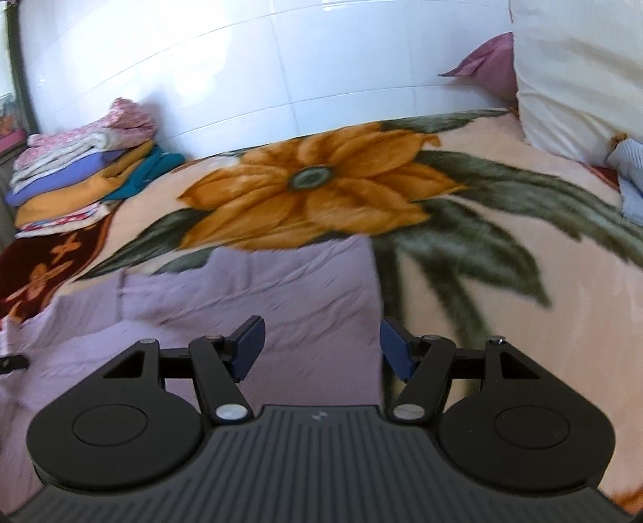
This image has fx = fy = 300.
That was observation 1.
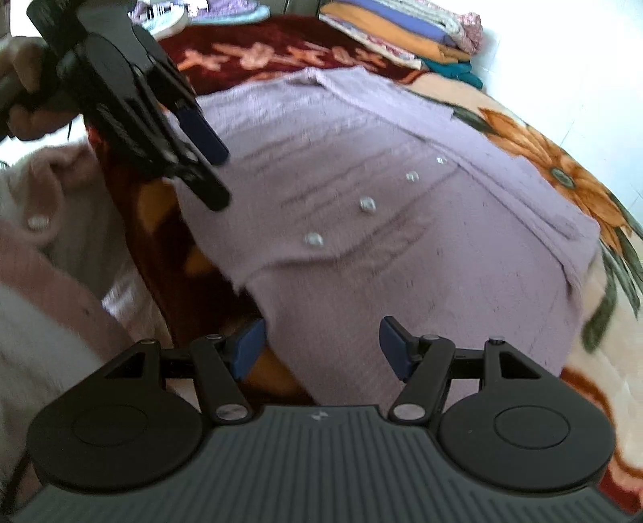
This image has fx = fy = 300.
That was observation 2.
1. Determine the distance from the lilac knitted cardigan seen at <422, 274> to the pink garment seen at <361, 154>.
Approx. 13.7 cm
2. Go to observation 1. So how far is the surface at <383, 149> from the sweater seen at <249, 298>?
Approx. 39.6 cm
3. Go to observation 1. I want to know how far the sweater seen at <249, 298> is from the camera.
Approx. 24.4 cm
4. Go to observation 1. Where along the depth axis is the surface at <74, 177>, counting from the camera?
Approx. 51.5 cm
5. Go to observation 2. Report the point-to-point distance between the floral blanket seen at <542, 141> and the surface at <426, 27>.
Approx. 43.7 cm
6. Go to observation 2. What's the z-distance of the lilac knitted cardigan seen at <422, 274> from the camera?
Approx. 21.4 cm
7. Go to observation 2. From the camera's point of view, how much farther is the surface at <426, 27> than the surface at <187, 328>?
Approx. 45.7 cm
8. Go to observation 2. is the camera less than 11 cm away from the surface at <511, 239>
No
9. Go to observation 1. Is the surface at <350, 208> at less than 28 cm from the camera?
No
